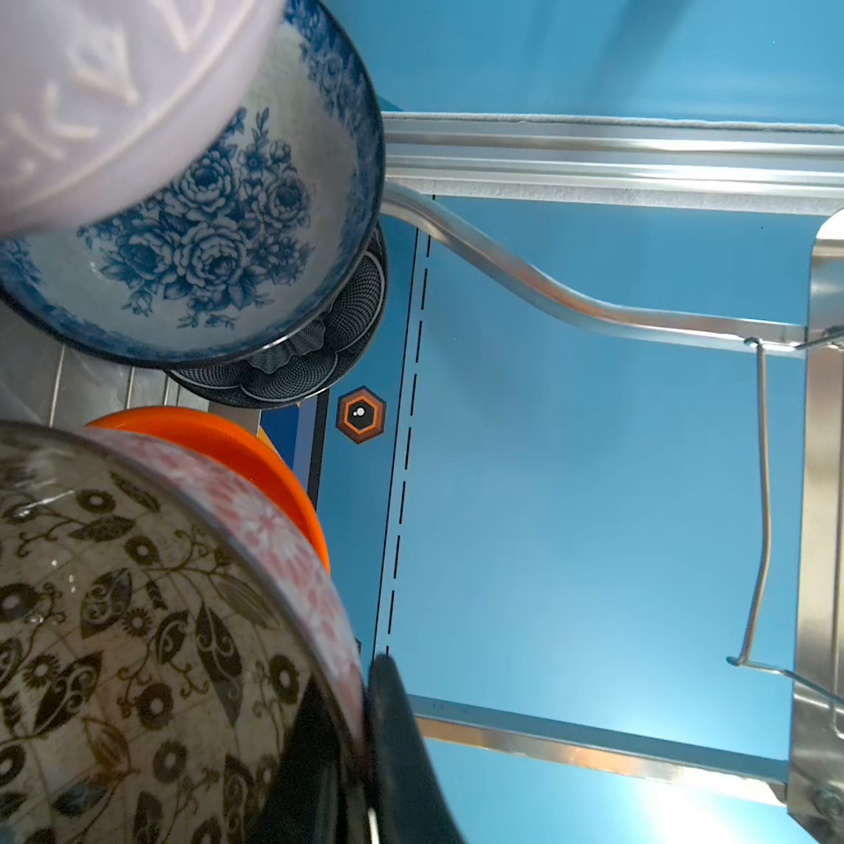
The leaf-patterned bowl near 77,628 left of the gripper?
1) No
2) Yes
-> 2) Yes
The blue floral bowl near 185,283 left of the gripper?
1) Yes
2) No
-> 1) Yes
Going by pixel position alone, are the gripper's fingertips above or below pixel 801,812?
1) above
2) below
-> 1) above
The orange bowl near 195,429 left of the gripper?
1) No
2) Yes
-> 2) Yes
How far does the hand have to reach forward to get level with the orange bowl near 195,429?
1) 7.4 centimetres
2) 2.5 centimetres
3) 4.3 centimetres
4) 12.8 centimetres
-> 1) 7.4 centimetres
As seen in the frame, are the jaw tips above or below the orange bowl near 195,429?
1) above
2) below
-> 2) below
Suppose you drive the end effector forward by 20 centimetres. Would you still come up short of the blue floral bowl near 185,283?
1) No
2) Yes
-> 1) No
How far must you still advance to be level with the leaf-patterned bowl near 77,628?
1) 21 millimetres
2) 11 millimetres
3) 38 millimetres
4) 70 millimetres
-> 1) 21 millimetres
